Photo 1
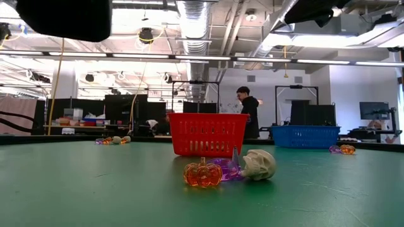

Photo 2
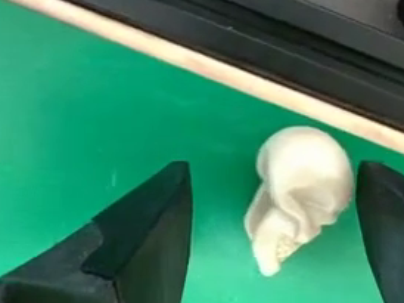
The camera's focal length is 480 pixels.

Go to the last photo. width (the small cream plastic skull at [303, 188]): 1 in
